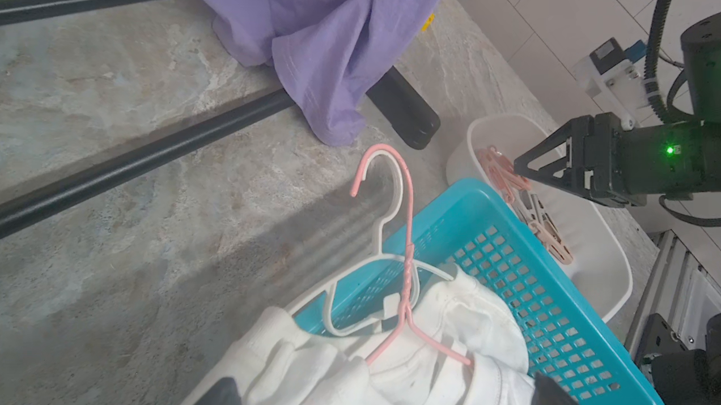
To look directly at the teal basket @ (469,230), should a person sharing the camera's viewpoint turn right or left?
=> Right
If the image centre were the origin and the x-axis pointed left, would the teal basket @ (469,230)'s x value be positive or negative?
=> Negative
